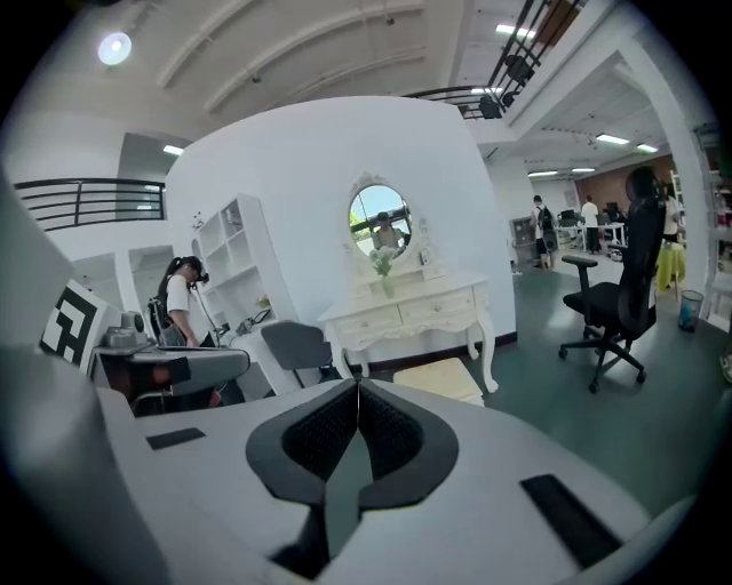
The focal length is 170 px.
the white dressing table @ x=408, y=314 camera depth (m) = 0.930
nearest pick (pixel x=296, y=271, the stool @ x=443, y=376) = stool @ x=443, y=376
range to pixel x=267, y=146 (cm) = 118.7
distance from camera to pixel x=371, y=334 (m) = 0.983
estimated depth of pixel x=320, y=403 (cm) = 7.6
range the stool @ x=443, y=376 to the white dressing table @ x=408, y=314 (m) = 0.363
